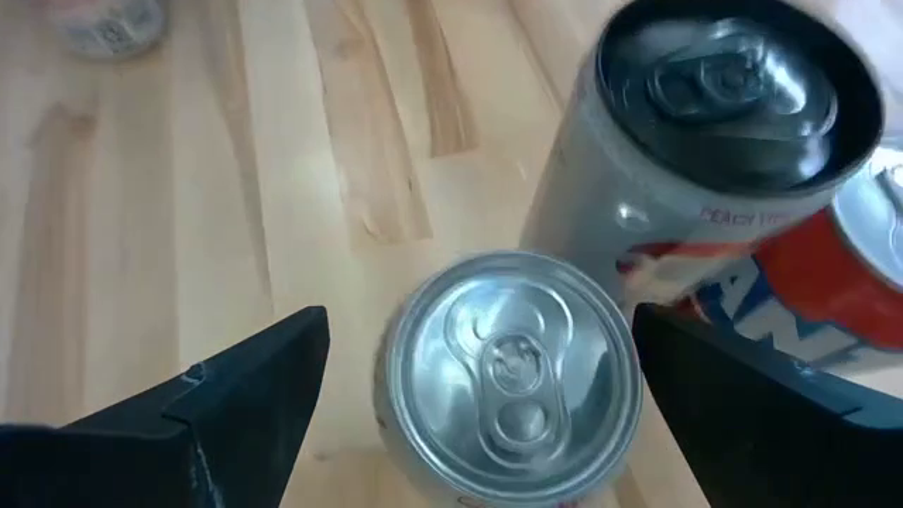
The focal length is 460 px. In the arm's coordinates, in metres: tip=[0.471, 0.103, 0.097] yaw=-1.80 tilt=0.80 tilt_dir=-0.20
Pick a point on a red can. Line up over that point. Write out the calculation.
Red can: at (807, 297)
Spot straight below the gripper: (491, 330)
Offset right in the image ≈ 0.088 m
Offset up in the image ≈ 0.012 m
Image right, in the arm's axes = (cos(yaw), sin(yaw)) = (cos(-1.80), sin(-1.80)) = (-0.227, -0.974)
Image up, in the arm's axes = (-sin(yaw), cos(yaw)) = (0.974, -0.227)
Move = offset right · image right + offset up · image up = 0.088 · (-0.227, -0.974) + 0.012 · (0.974, -0.227) = (-0.008, -0.088) m
New position = tip + move = (0.471, 0.103) + (-0.008, -0.088) = (0.463, 0.015) m
Length of the move = √((-0.008)² + (-0.088)²) = 0.088 m
Lined up already (within 0.02 m)? 0.088 ≥ 0.02, so no
